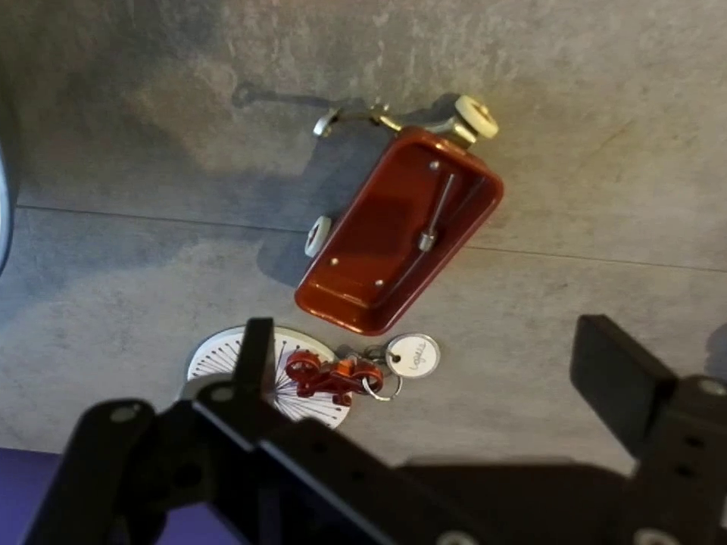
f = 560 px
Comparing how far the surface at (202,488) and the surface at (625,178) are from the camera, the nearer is the surface at (202,488).
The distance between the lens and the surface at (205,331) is 12.9 in.
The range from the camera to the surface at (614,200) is 10.6 in.
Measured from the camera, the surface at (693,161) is 10.1 in away.
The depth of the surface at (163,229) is 11.2 in.
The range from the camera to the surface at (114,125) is 9.8 in.
